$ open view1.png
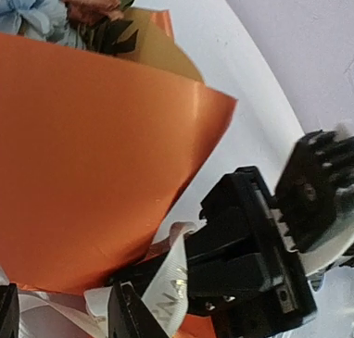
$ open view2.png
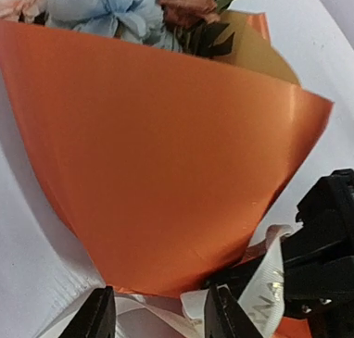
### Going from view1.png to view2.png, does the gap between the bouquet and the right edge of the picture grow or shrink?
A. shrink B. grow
A. shrink

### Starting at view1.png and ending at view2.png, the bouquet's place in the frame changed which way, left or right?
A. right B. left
A. right

